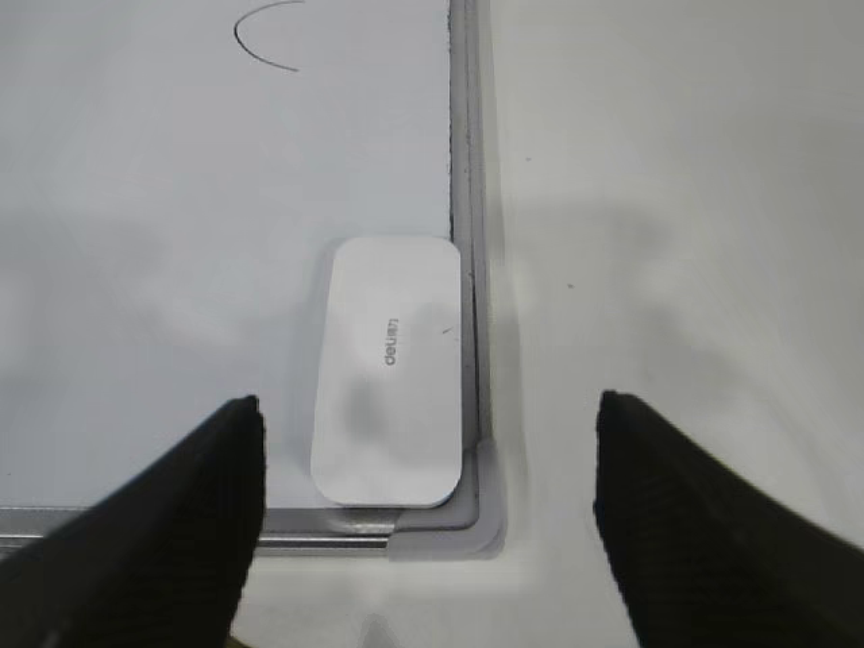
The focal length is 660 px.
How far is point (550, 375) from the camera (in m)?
0.32
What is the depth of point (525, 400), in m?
0.31
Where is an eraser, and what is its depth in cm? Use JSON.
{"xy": [392, 392], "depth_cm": 27.3}
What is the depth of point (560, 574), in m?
0.27
